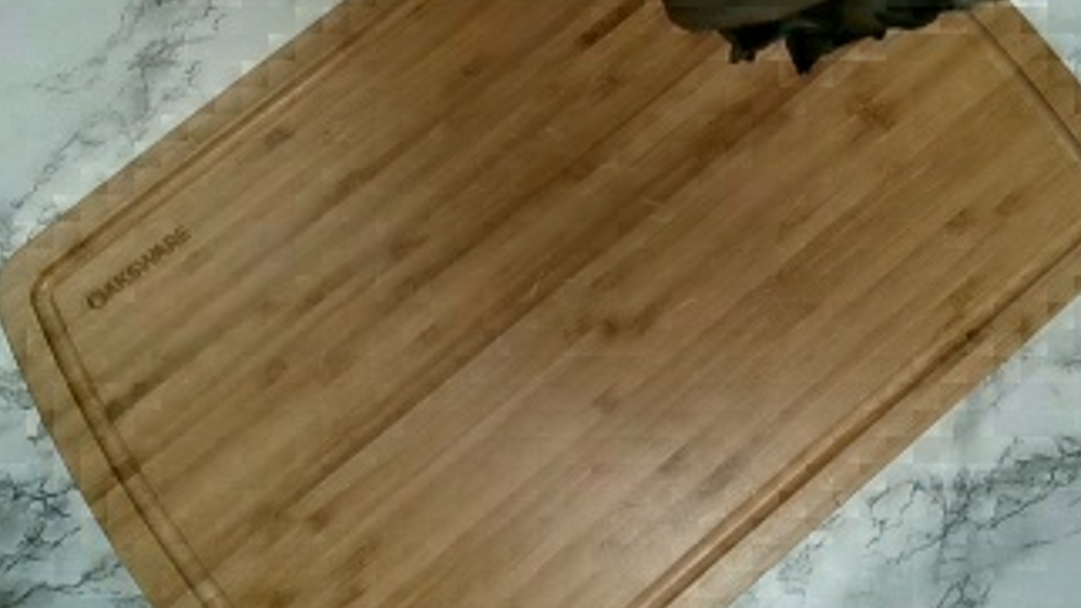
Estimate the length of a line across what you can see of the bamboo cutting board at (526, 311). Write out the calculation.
Actual span ~ 36.9 cm
Edge pixels: (153, 596), (882, 41)
Span in the image = sqrt((882 - 153)**2 + (596 - 41)**2) = 916 px
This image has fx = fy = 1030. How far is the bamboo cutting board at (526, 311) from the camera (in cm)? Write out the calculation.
Depth = focal length * actual span / span in the image = 1030 * 36.9 / 916 = 41.5 cm
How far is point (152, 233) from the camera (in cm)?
43.7
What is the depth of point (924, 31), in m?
0.439
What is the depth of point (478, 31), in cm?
44.8
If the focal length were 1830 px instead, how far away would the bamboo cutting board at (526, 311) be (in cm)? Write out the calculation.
Depth = focal length * actual span / span in the image = 1830 * 36.9 / 916 = 73.7 cm
